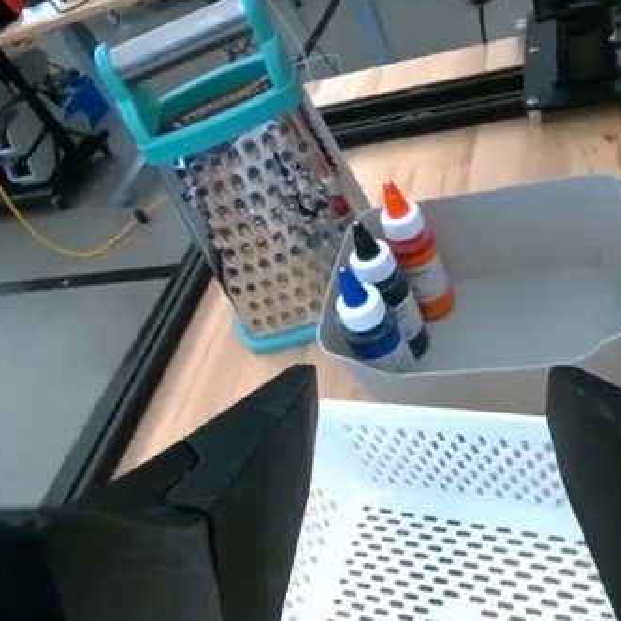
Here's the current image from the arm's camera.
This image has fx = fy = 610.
Moving 700 millimeters along the pointing direction, do the gripper's fingertips undershoot the grater located at x=232, y=137?
Options: Yes | No
No

To line up with the grey bin located at x=539, y=242, should the gripper sidestep left or right?
Options: right | left
right

Which way, up or down in the image, would the grey bin located at x=539, y=242 have to slide to end up at the grater located at x=232, y=137?
Options: up | down
up

Which lateral direction in the image, right or left, should the grater located at x=232, y=137 be shifted to align with the gripper?
Options: left | right
right

